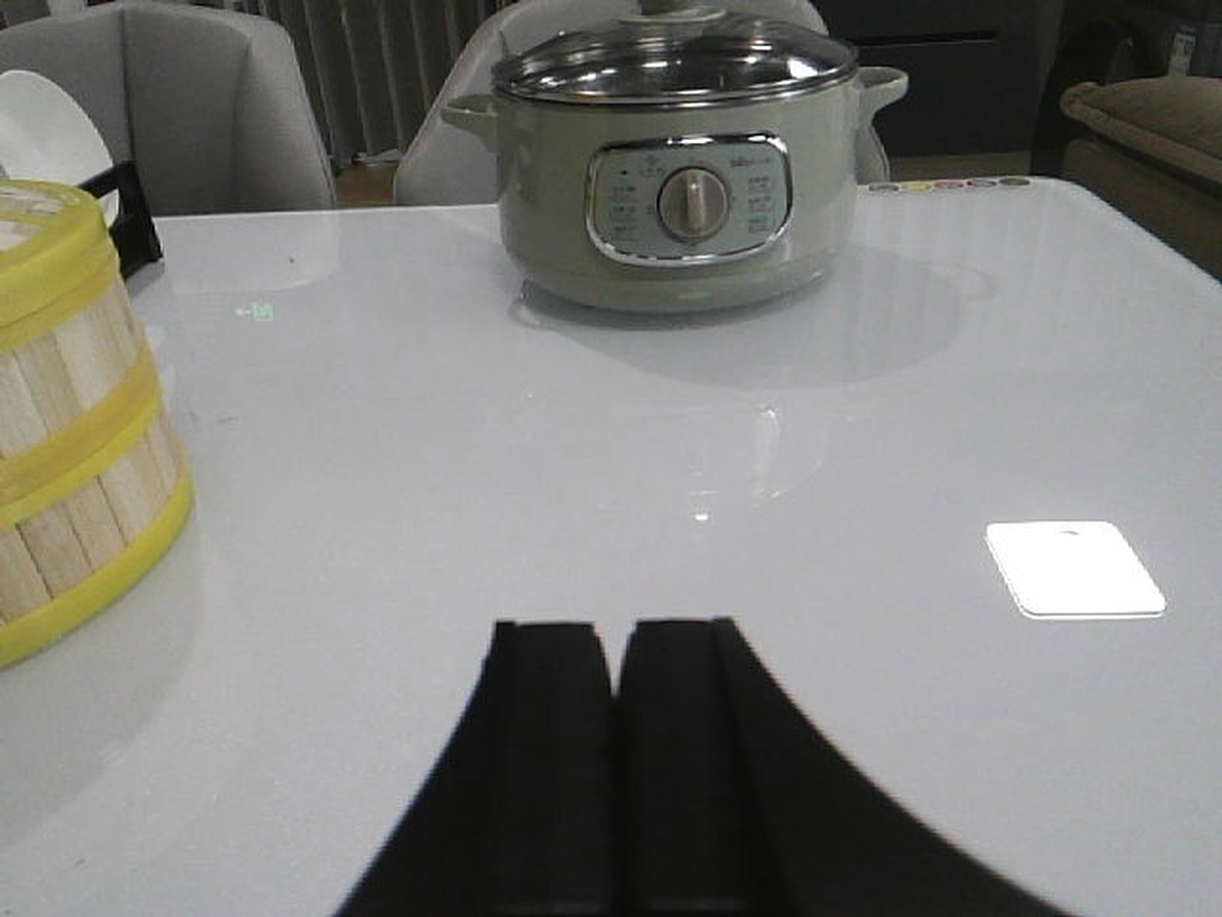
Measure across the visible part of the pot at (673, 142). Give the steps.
True size ≈ 27.8 cm
Opposite edges: (444, 109), (854, 201)
Size in the image = sqrt((854 - 444)^2 + (201 - 109)^2) = 420 px
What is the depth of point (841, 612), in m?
0.37
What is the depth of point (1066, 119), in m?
1.74
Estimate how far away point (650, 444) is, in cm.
48.4
